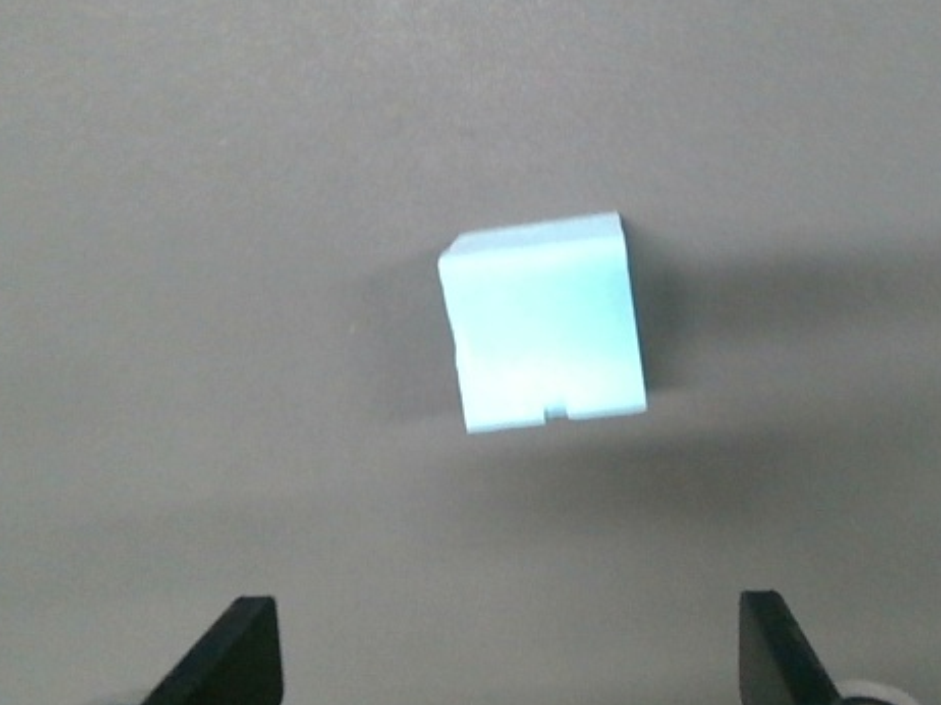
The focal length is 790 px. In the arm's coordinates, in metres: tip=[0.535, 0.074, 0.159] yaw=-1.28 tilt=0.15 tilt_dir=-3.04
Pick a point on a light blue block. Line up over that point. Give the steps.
Light blue block: at (540, 296)
Where the gripper would land: (547, 406)
Gap right in the picture ≈ 0.002 m
Gap up in the picture ≈ 0.056 m
Picture right, in the arm's axes = (cos(yaw), sin(yaw)) = (cos(-1.28), sin(-1.28)) = (0.287, -0.958)
Picture up, in the arm's axes = (-sin(yaw), cos(yaw)) = (0.958, 0.287)
Move = gap right × picture right + gap up × picture up = 0.002 × (0.287, -0.958) + 0.056 × (0.958, 0.287) = (0.054, 0.014) m
Target = tip + move = (0.535, 0.074) + (0.054, 0.014) = (0.589, 0.088) m
Distance to move = √(0.054² + 0.014²) = 0.056 m
Lined up already (within 0.02 m)? 0.056 ≥ 0.02, so no
